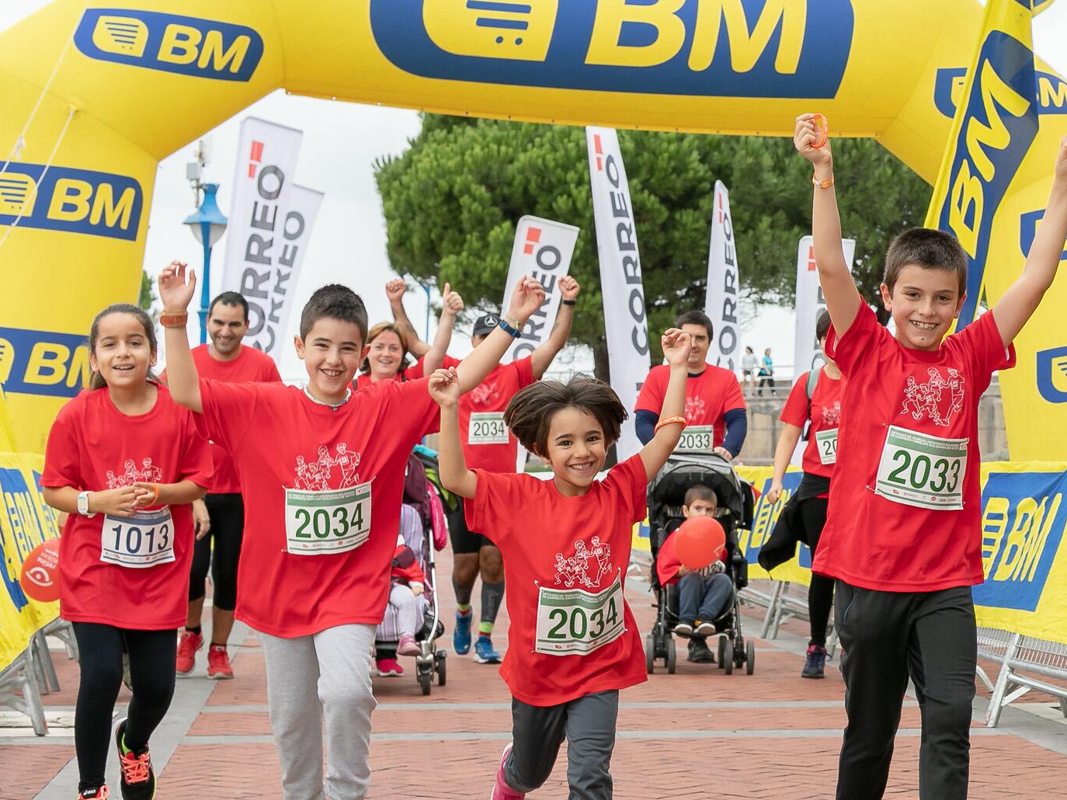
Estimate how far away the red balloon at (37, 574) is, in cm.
682.4
